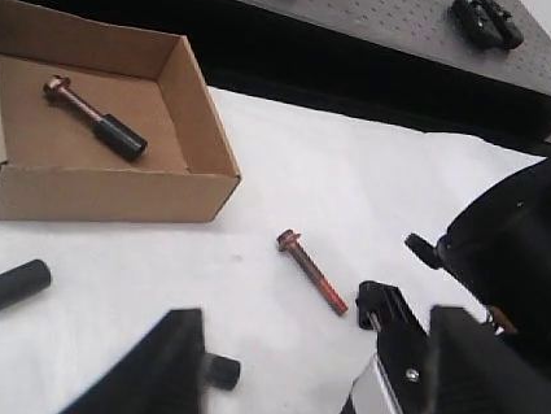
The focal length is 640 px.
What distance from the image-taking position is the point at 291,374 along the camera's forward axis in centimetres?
40.8

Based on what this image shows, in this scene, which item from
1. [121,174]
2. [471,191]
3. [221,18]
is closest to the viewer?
[121,174]

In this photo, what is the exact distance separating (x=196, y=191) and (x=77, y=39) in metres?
0.15

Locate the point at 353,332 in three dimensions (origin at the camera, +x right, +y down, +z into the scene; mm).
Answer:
(55, 89, 456)

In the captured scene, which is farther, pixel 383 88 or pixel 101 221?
pixel 383 88

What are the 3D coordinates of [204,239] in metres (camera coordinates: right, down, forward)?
(-0.049, 0.022, 0.444)

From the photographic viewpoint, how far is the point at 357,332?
0.46 meters

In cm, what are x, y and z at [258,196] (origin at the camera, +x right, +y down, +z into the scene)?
(-1.3, -0.8, 49.9)

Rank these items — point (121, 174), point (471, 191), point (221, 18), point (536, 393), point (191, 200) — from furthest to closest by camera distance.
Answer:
point (471, 191)
point (221, 18)
point (191, 200)
point (121, 174)
point (536, 393)

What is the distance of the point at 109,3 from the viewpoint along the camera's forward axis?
1.756 feet

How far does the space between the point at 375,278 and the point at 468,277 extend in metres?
0.23

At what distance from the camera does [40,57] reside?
0.47 meters

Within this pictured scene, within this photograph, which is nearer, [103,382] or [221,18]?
[103,382]

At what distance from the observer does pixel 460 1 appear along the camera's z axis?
827 mm

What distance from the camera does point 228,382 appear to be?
1.211 feet

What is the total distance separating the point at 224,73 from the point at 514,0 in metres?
0.64

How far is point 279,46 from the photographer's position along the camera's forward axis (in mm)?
624

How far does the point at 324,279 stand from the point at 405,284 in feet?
0.29

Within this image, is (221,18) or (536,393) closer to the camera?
(536,393)

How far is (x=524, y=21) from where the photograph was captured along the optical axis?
0.98 meters

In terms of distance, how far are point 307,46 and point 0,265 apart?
381 millimetres

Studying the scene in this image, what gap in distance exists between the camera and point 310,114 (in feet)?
2.00

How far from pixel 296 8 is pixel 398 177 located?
0.628ft
